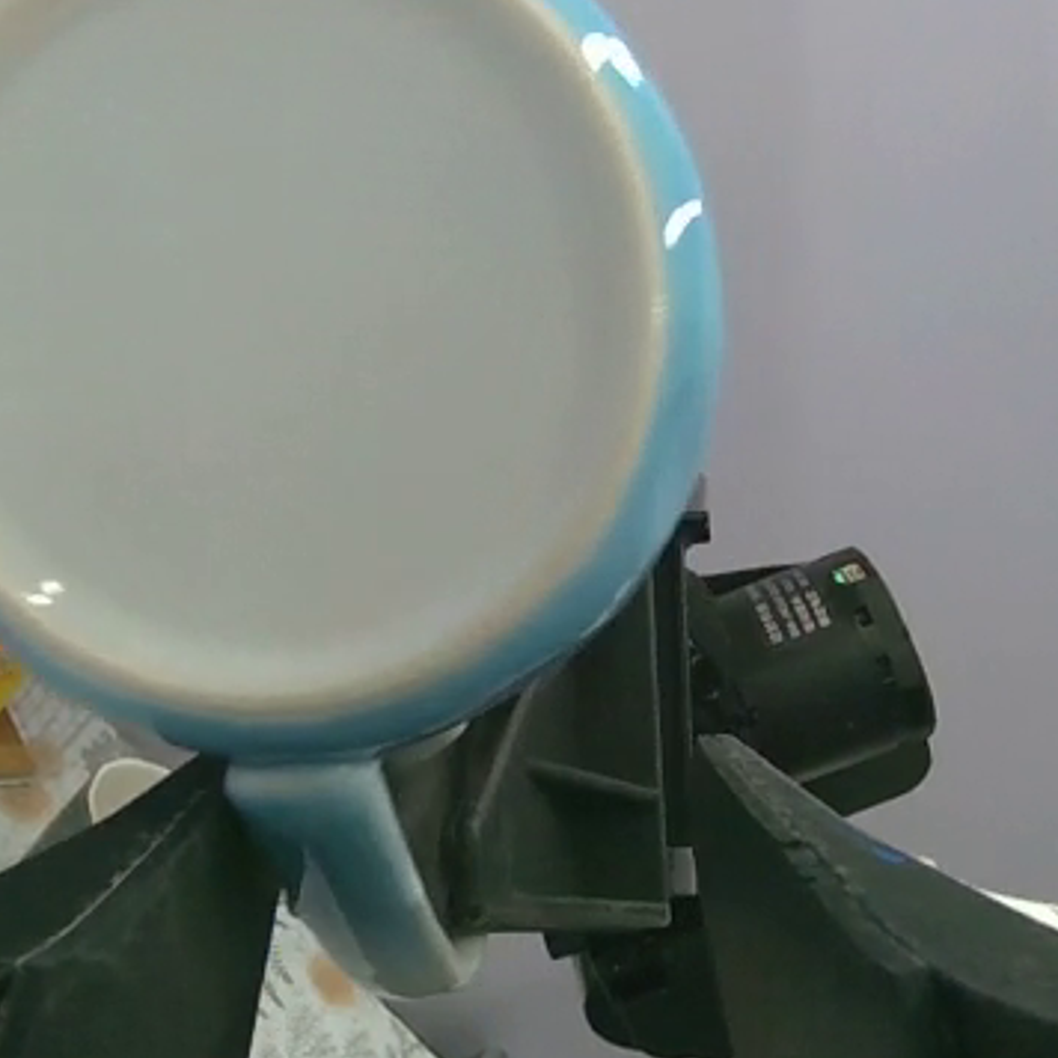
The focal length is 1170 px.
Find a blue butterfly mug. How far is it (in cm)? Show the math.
Pixel: (286, 328)
Endpoints: (39, 674), (629, 49)
Size in the image = √((629 - 39)² + (674 - 49)²) = 859 px
Real size ≈ 7.5 cm
Distance = focal length · real size / size in the image = 1170 · 7.5 / 859 = 10.2 cm
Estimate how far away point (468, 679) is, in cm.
10.0
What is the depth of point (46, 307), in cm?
10.0
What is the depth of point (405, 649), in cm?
9.9
